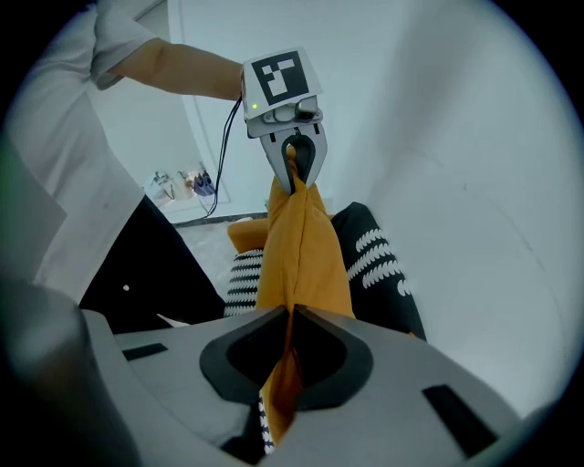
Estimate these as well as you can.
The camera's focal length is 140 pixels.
* **the spot at (x=219, y=196) depth (from camera) (cm):** 130
* **range to the spot at (x=179, y=189) (cm):** 121
* **the spot at (x=234, y=180) observed depth (cm):** 119
* **lens-to-spot at (x=176, y=140) distance (cm):** 93
* **the spot at (x=403, y=299) range from camera (cm):** 29
